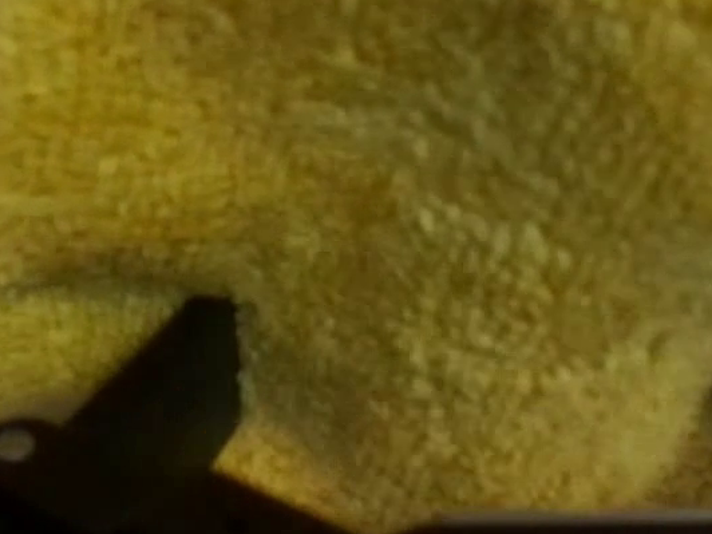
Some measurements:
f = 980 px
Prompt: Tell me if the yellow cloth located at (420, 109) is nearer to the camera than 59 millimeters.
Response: no

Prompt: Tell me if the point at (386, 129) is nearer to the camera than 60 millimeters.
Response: no

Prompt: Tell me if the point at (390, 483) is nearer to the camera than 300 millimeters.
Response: yes

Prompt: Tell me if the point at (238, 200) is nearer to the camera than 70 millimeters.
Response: no

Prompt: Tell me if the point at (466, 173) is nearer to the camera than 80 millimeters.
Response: no

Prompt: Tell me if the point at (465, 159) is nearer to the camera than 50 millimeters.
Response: no

